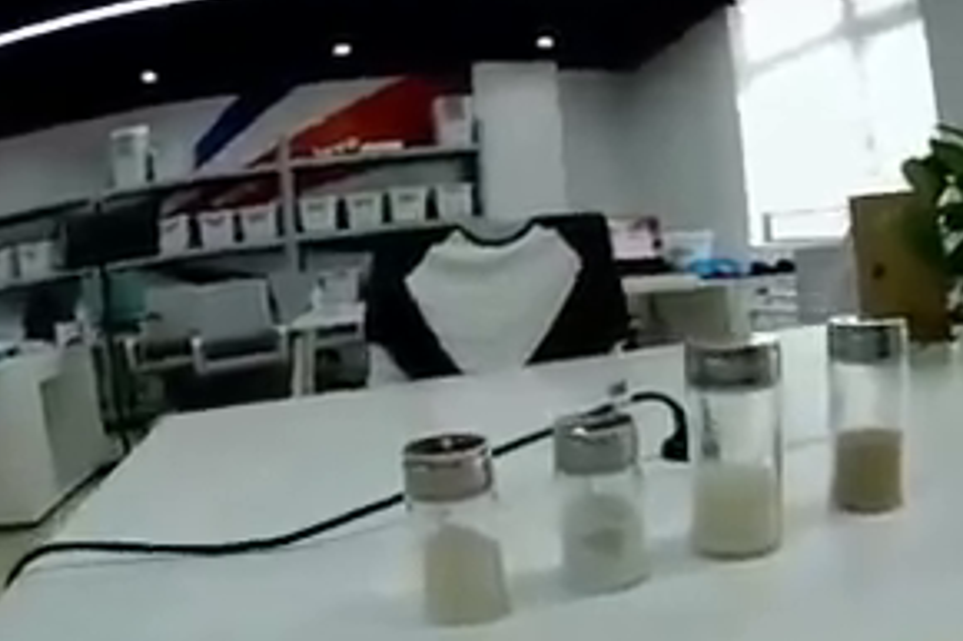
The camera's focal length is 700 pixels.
Q1. Suppose another picture is butted against this photo's left edge. Is the seasoning bottle at (735, 376) nearer that shared border than the opposite edge?
A1. No.

Q2. Which half of the photo, left or right, would you crop off to keep the seasoning bottle at (735, 376)?
A2. Left.

